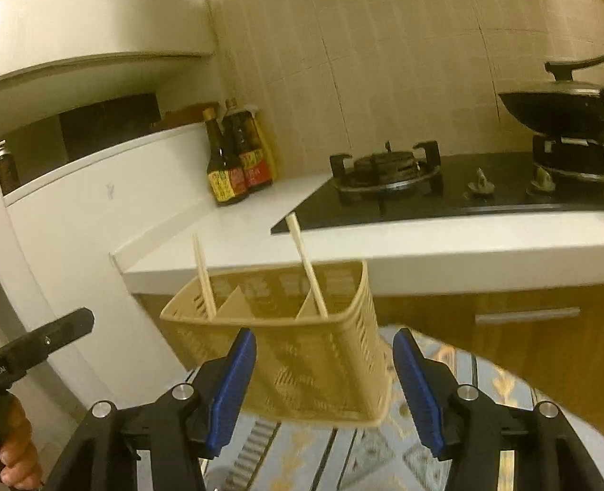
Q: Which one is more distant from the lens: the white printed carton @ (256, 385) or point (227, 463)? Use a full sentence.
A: No white printed carton in view, so I can't say.
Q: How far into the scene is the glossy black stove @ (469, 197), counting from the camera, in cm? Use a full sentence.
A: The glossy black stove @ (469, 197) has a depth from the camera of 35.4 cm.
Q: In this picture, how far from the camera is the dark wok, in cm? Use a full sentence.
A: From the viewpoint of this photo, the dark wok is 32.1 cm away.
